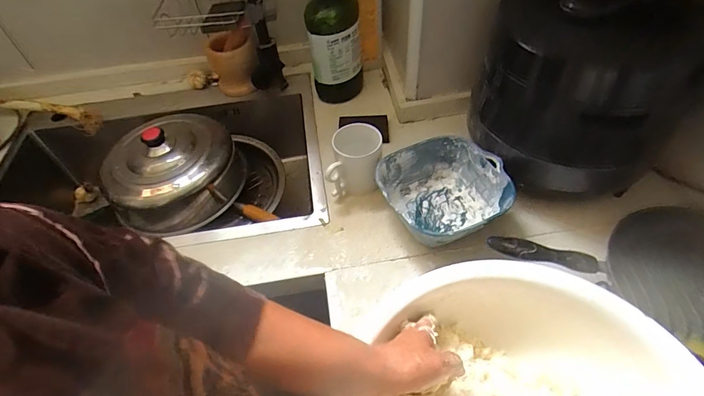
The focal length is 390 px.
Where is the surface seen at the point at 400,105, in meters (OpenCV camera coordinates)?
(0.097, -0.184, 0.781)

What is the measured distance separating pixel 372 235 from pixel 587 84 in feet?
1.193

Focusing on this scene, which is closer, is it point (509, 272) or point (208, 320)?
point (208, 320)

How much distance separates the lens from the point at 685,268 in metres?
0.559

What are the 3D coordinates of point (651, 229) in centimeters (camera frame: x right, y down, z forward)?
(45.0, 4.8, 59.1)

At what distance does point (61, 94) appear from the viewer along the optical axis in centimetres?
92.1

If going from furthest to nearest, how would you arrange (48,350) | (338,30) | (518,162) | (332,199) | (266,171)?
(266,171) → (338,30) → (332,199) → (518,162) → (48,350)

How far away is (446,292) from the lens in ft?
1.487

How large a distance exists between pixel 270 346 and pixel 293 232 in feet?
1.131

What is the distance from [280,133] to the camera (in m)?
0.921

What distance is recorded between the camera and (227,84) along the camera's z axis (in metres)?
0.894

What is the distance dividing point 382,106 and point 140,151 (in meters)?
0.494

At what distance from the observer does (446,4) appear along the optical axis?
3.386 feet

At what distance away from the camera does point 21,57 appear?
86.7cm

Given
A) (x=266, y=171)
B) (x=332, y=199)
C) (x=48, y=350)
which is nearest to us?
(x=48, y=350)

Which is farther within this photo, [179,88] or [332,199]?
[179,88]

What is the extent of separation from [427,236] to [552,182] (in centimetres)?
21.6

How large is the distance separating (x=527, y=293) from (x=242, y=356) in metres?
0.326

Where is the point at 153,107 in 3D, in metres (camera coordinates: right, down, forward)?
(-0.458, -0.209, 0.906)

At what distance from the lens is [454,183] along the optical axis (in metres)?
0.683

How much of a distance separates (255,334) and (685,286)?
0.586m

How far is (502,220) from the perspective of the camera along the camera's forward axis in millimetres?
621

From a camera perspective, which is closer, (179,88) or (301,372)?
(301,372)
